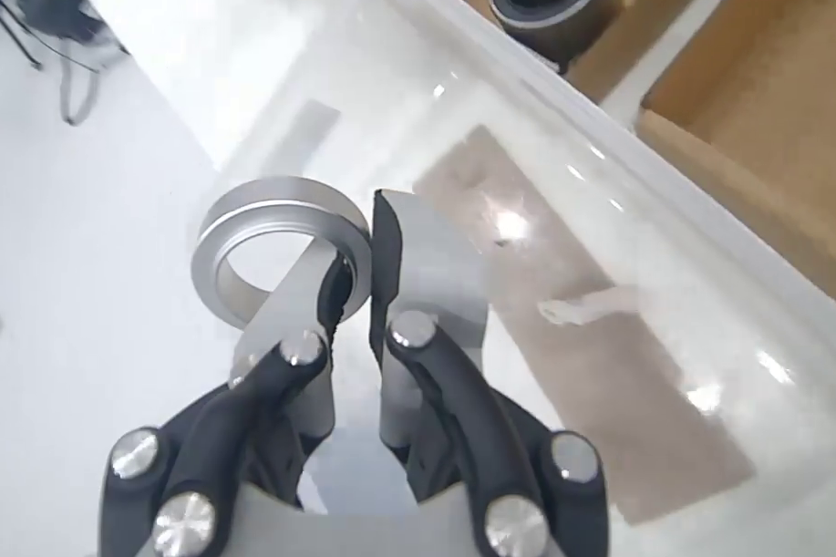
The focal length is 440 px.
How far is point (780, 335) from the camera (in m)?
0.173
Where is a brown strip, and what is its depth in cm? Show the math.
Position in the image: (605, 374)
Opposite edges: (444, 157), (695, 501)
Size in pixels = √((695 − 444)² + (501 − 157)²) = 426 px
Actual size ≈ 21.2 cm
Depth = focal length × actual size / size in pixels = 440 × 21.2 / 426 = 21.9 cm
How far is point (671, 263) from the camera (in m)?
0.199
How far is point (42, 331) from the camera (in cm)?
216.9
